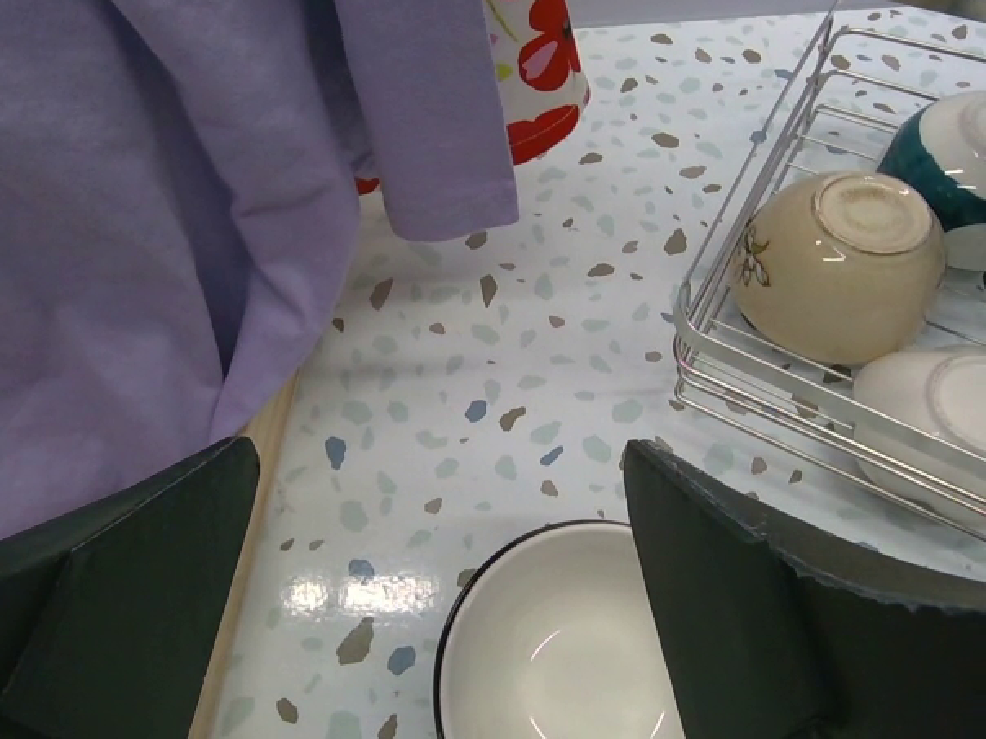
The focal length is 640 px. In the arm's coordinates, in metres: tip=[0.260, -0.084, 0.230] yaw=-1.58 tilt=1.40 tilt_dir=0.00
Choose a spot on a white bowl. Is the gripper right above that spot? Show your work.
White bowl: at (549, 650)
Spot straight below the gripper: (474, 573)
Gap right in the image ≈ 0.028 m
Gap up in the image ≈ -0.024 m
Image right, in the arm's axes = (cos(yaw), sin(yaw)) = (cos(-1.58), sin(-1.58)) = (-0.009, -1.000)
Image up, in the arm's axes = (-sin(yaw), cos(yaw)) = (1.000, -0.009)
Move = gap right × image right + gap up × image up = 0.028 × (-0.009, -1.000) + (-0.024) × (1.000, -0.009) = (-0.024, -0.028) m
Goal = tip + move = (0.260, -0.084) + (-0.024, -0.028) = (0.236, -0.112) m
Length of the move = √((-0.024)² + (-0.028)²) = 0.037 m
Lined up (within 0.02 m)? 0.037 ≥ 0.02, so no
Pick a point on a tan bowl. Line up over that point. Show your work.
Tan bowl: at (839, 265)
Spot straight below the gripper: (474, 573)
Gap right in the image ≈ 0.191 m
Gap up in the image ≈ 0.153 m
Image right, in the arm's axes = (cos(yaw), sin(yaw)) = (cos(-1.58), sin(-1.58)) = (-0.009, -1.000)
Image up, in the arm's axes = (-sin(yaw), cos(yaw)) = (1.000, -0.009)
Move = gap right × image right + gap up × image up = 0.191 × (-0.009, -1.000) + 0.153 × (1.000, -0.009) = (0.151, -0.192) m
Goal = tip + move = (0.260, -0.084) + (0.151, -0.192) = (0.411, -0.276) m
Length of the move = √(0.151² + (-0.192)²) = 0.244 m
Lined up already (within 0.02 m)? 0.244 ≥ 0.02, so no
